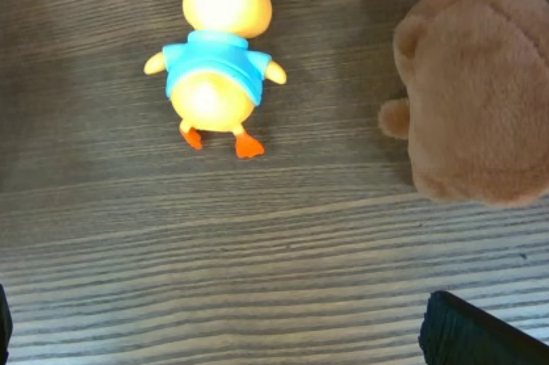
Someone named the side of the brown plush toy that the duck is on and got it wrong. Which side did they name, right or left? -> right
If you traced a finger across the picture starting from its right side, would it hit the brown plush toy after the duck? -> no
